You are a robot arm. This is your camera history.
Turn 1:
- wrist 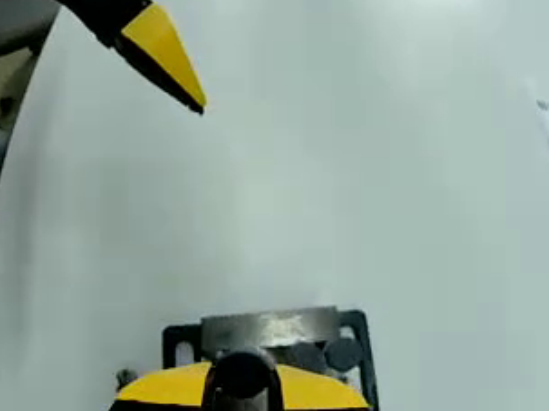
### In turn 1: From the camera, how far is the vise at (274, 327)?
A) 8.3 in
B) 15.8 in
A)

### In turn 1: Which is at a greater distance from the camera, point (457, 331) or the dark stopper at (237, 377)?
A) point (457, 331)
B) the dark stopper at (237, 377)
A)

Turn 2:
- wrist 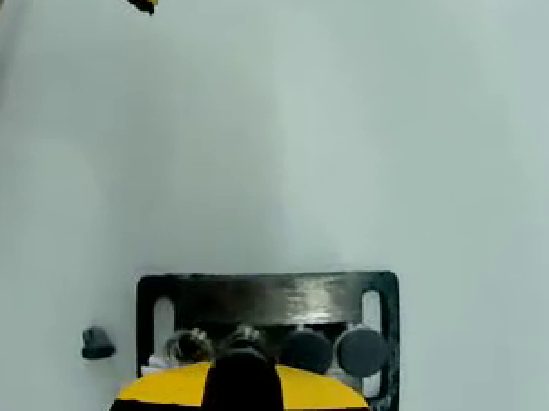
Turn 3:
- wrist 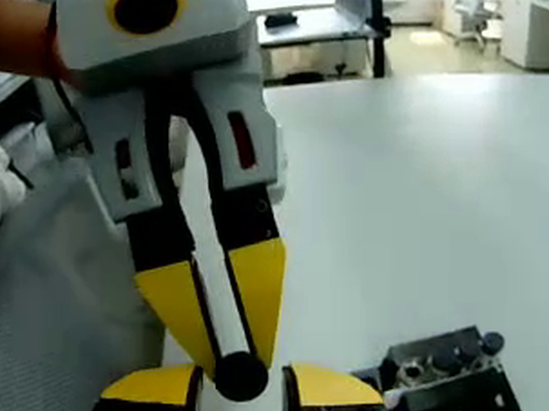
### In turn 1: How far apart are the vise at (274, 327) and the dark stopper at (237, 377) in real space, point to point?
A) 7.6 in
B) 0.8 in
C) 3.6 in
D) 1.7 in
C)

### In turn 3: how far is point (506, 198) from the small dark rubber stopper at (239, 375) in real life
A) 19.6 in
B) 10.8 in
A)

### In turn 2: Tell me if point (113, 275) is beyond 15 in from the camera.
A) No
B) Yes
A)

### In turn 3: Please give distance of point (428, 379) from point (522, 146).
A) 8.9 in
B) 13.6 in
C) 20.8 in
C)

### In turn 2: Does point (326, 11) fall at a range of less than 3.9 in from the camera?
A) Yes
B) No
B)

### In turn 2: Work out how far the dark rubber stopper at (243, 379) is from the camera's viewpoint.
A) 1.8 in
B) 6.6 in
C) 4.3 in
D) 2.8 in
C)

